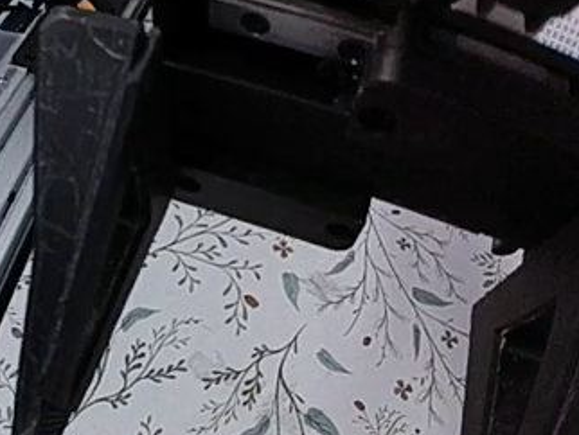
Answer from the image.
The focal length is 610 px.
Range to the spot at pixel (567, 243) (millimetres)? 118 mm.
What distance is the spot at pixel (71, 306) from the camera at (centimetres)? 9.1 cm.
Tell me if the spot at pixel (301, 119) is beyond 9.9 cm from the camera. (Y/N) Y.
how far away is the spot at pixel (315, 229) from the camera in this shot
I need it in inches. 5.9 in.
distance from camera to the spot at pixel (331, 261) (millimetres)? 452 mm.
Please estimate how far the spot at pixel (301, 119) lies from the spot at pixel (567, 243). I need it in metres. 0.061 m.
